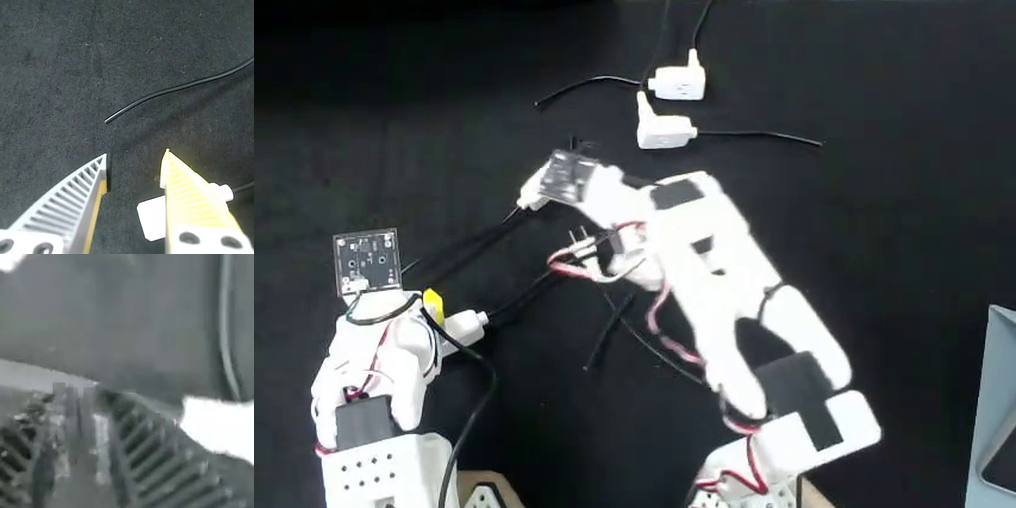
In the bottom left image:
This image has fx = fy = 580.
### Tell me whether the spot at 188,473 is closer to the camera than the spot at 24,298. Write 1 for yes and 0 for no.
1

### Tell me the distance from the camera to the spot at 212,325.
roughly 14.8 cm

### How long would a straight line from the spot at 235,299 to the spot at 188,473 be?
roughly 5.9 cm

### I'm checking: the spot at 37,358 further than 26 cm from the camera? Write 1 for yes and 0 for no.
0

